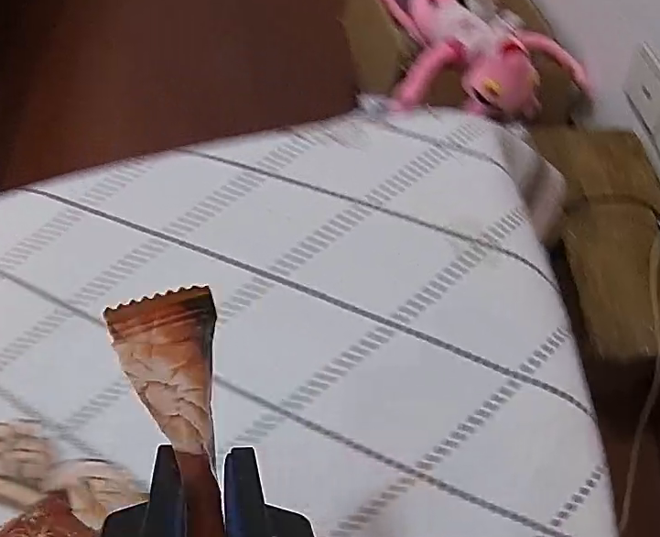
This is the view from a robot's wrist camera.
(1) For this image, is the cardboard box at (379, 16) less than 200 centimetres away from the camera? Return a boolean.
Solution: true
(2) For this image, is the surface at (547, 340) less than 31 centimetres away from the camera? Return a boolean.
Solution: true
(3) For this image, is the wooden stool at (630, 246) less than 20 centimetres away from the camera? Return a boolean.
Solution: false
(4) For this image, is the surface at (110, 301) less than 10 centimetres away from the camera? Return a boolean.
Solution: false
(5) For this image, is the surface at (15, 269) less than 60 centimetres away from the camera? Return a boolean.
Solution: true
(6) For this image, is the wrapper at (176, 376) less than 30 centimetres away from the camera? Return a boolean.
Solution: true
